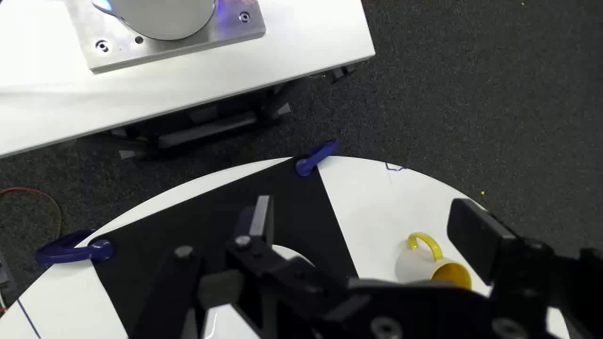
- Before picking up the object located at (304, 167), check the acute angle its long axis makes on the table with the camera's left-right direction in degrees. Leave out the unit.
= 43
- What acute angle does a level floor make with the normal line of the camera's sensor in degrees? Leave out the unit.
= 75
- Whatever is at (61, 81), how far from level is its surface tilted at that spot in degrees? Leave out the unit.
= 0
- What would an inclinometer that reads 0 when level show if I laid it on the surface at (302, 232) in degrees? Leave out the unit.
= 2
